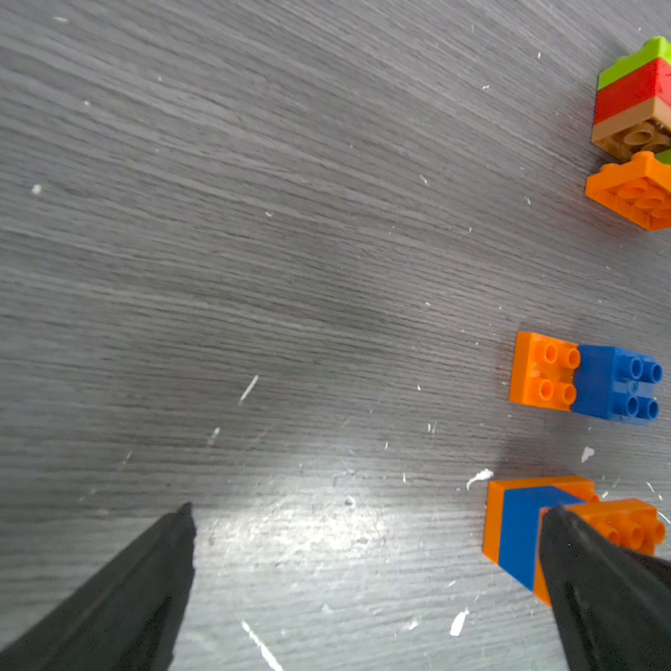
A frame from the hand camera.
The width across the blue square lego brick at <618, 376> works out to 37 millimetres.
